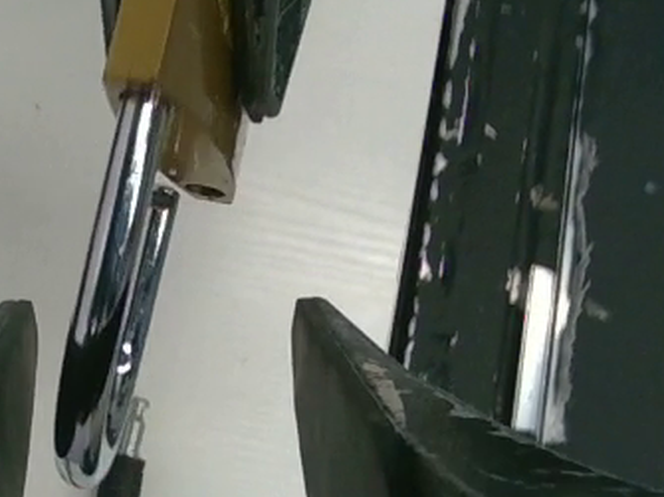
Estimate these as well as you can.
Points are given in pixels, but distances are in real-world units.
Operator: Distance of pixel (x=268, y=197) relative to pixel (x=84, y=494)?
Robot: 0.147 m
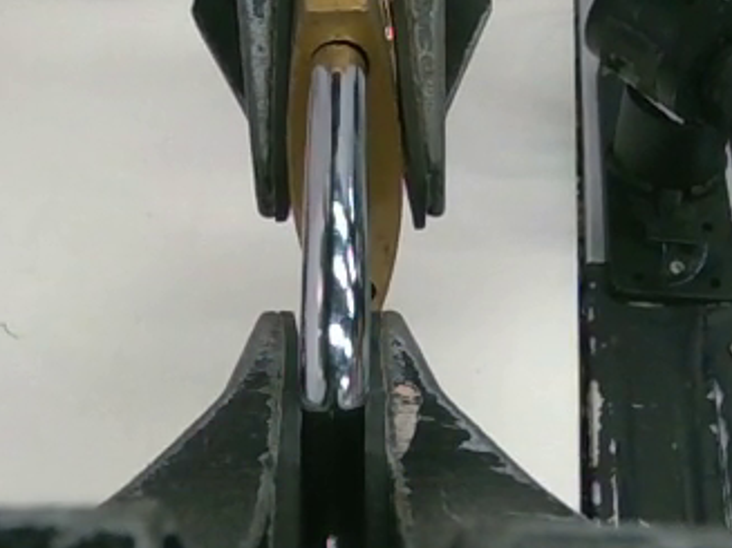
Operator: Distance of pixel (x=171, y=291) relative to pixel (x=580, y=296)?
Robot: 0.227 m
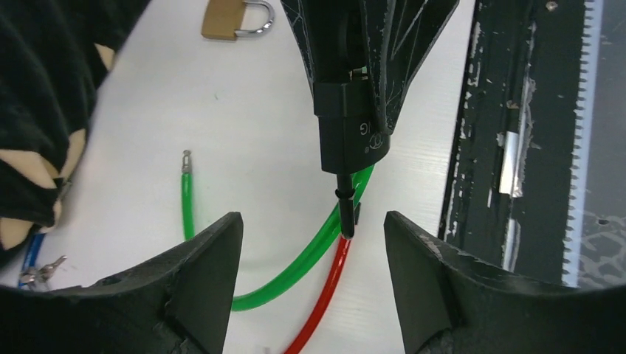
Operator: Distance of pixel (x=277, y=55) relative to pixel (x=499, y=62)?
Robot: 0.271 m
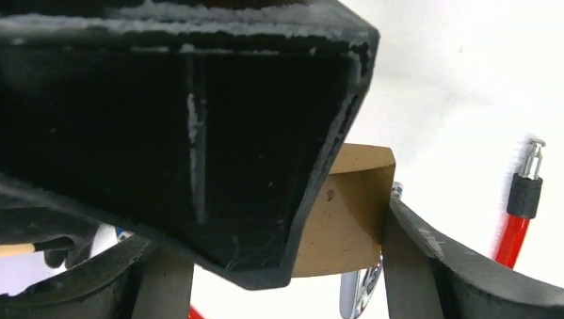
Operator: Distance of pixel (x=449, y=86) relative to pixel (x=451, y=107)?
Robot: 0.014 m
